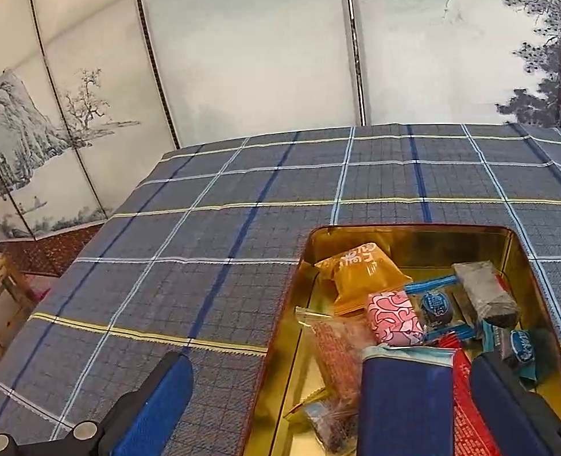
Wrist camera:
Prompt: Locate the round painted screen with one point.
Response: I can't find the round painted screen in this picture.

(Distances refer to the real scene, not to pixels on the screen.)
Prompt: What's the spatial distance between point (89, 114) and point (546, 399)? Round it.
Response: Around 125 centimeters.

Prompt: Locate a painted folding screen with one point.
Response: (277, 9)

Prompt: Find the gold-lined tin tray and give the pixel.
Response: (277, 383)

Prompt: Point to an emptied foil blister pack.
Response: No emptied foil blister pack in view, so I can't say.

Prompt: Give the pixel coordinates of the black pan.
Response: The camera can't see the black pan from here.

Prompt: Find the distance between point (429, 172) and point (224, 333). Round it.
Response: Approximately 34 centimeters.

